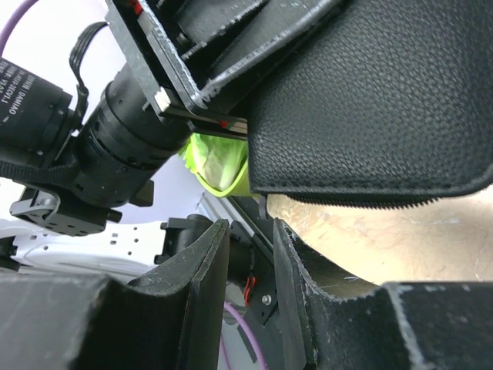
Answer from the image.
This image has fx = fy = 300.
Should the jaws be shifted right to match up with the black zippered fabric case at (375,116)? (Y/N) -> Y
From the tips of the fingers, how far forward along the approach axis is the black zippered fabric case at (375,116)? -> 12 millimetres
